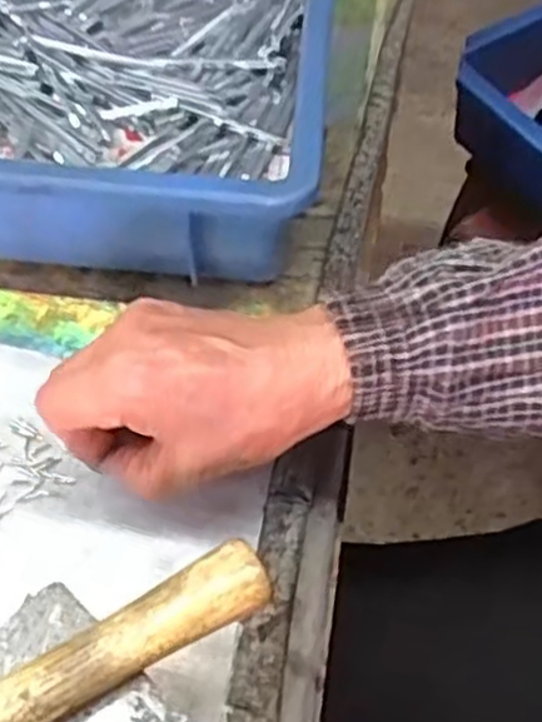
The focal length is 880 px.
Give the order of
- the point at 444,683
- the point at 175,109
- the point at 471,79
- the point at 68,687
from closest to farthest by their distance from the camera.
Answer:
the point at 68,687
the point at 444,683
the point at 175,109
the point at 471,79

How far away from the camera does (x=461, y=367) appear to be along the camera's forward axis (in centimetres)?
33.3

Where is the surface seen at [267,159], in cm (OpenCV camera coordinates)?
(-0.3, -11.6, 52.1)

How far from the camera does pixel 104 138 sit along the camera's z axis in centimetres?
52.8

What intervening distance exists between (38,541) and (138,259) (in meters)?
0.160

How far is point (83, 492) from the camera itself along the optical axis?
0.395 m

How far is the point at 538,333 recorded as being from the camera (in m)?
0.343

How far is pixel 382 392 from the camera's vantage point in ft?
1.103

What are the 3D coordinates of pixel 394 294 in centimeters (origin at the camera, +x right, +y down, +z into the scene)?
(4.7, -2.5, 34.4)

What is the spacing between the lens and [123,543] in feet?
1.246

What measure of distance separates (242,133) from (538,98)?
335 mm

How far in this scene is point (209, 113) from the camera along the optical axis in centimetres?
52.5

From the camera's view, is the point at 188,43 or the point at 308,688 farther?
the point at 188,43

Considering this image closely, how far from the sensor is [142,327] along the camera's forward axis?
0.324 meters

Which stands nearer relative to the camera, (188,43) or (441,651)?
(441,651)

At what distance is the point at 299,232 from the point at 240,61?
0.448ft

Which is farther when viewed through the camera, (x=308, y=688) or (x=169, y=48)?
(x=169, y=48)

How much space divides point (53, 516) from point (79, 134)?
0.249m

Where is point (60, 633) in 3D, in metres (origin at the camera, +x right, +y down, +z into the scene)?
(-0.073, 0.095, 0.295)

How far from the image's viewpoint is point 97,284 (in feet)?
1.552

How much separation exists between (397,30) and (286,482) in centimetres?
32.3

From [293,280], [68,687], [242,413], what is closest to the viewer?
[68,687]

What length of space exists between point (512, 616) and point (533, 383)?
0.479ft
